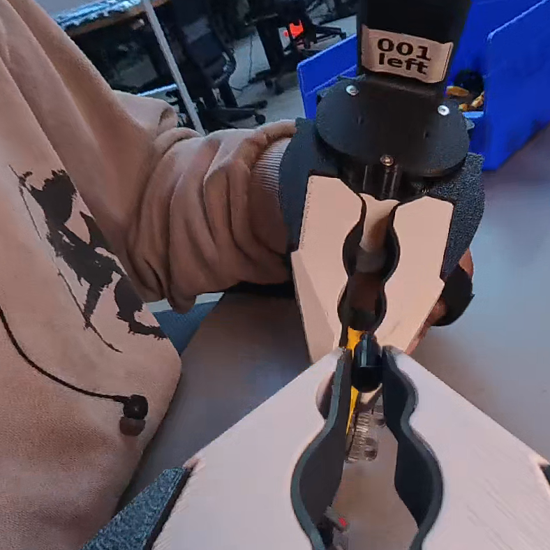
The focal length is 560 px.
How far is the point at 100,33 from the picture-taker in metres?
3.867

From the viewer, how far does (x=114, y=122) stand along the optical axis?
436 mm

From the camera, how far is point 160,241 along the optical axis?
0.436m

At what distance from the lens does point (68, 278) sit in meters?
0.336

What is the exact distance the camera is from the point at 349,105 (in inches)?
11.11

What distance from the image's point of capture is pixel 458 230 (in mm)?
246

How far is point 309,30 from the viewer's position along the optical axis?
511.7 centimetres

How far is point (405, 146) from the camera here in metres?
0.268

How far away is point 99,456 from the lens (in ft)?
0.945
